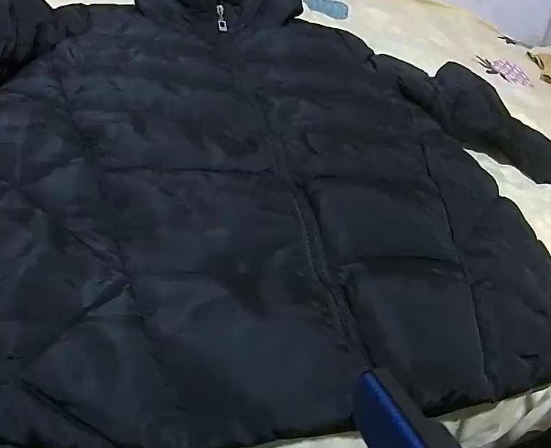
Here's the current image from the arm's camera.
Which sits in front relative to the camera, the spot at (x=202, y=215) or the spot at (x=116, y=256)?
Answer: The spot at (x=116, y=256)
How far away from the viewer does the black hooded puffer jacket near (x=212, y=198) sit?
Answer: 0.277m
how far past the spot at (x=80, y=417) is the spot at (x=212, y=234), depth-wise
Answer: 0.089m
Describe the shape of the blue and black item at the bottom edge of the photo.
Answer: Long, straight and narrow
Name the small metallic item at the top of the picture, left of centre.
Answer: It is a silver zipper pull.
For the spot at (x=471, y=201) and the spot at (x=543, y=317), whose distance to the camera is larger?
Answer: The spot at (x=471, y=201)
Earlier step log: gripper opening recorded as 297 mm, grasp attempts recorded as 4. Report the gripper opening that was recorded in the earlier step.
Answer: The recorded gripper opening was 297 mm.
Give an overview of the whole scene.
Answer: A dark puffer jacket is spread out with its front facing up on a pale cream cloth with colourful printed patterns. Its front zipper is closed, and a sleeve extends to the right. A blue and black object, possibly part of the gripper, pokes in from the bottom edge.
